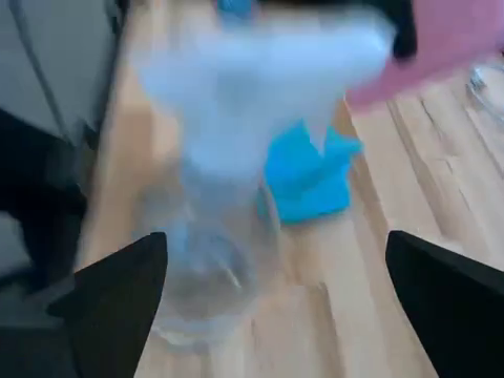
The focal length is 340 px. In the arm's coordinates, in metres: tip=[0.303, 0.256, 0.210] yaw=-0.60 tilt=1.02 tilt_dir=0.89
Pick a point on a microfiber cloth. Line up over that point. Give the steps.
Microfiber cloth: at (306, 173)
Going straight down, the gripper lands at: (230, 368)
Offset right in the image ≈ 0.079 m
Offset up in the image ≈ 0.202 m
Image right, in the arm's axes = (cos(yaw), sin(yaw)) = (cos(-0.60), sin(-0.60)) = (0.825, -0.565)
Image up, in the arm's axes = (-sin(yaw), cos(yaw)) = (0.565, 0.825)
Move = offset right × image right + offset up × image up = 0.079 × (0.825, -0.565) + 0.202 × (0.565, 0.825) = (0.179, 0.122) m
Goal = tip + move = (0.303, 0.256) + (0.179, 0.122) = (0.482, 0.378) m
Length of the move = √(0.179² + 0.122²) = 0.217 m
Lined up to begin with (within 0.02 m)? 0.217 ≥ 0.02, so no
